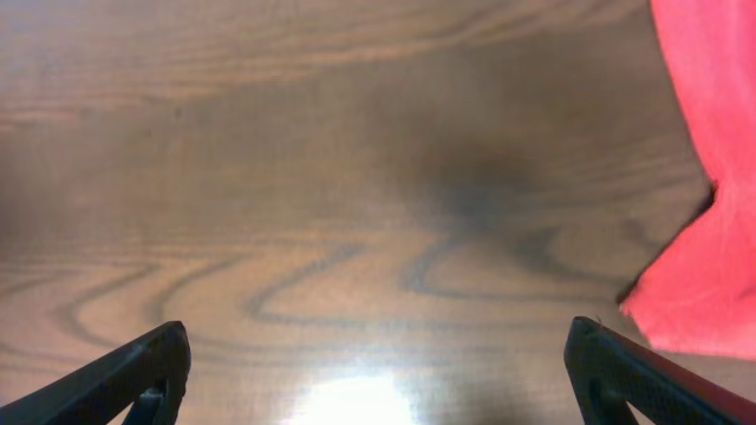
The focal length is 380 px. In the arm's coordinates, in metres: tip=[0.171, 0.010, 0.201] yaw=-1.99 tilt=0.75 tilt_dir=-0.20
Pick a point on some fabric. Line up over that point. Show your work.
Fabric: pixel (689, 305)
Spot straight below the gripper: (429, 336)
Gap right in the picture ≈ 0.177 m
Gap up in the picture ≈ 0.022 m
Picture right, in the arm's axes = (cos(yaw), sin(yaw)) = (cos(-1.99), sin(-1.99)) = (-0.407, -0.913)
Picture up, in the arm's axes = (-sin(yaw), cos(yaw)) = (0.913, -0.407)
Move = gap right × picture right + gap up × picture up = 0.177 × (-0.407, -0.913) + 0.022 × (0.913, -0.407) = (-0.052, -0.171) m
New position = tip + move = (0.171, 0.010) + (-0.052, -0.171) = (0.119, -0.161) m
Length of the move = √((-0.052)² + (-0.171)²) = 0.179 m
Lined up before the move (within 0.02 m)? 0.179 ≥ 0.02, so no
